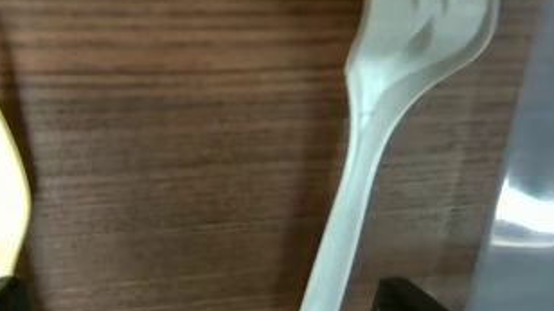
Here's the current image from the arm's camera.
sensor-to-surface at (396, 112) distance = 13 centimetres
the surface at (47, 155) depth estimate = 12 centimetres
the surface at (54, 207) camera distance = 13 centimetres
the surface at (186, 225) depth estimate = 14 centimetres
depth reading for the surface at (202, 22) = 11 centimetres
